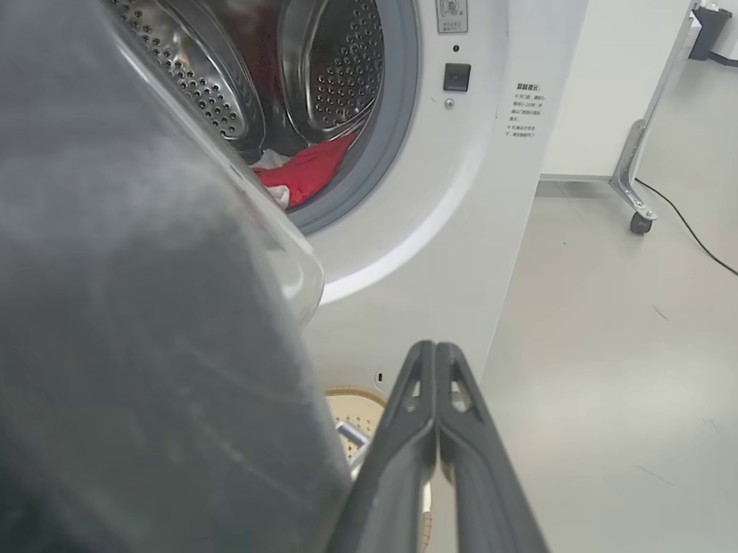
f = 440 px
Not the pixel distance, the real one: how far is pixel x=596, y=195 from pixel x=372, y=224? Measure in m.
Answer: about 0.914 meters
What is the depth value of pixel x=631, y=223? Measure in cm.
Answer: about 95.6 centimeters
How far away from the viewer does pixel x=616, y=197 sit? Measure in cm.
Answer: about 106.5 centimeters
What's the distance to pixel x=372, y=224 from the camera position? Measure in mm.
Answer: about 386 millimeters
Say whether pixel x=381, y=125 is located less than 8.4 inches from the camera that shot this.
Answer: no
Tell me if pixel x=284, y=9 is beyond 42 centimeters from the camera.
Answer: yes
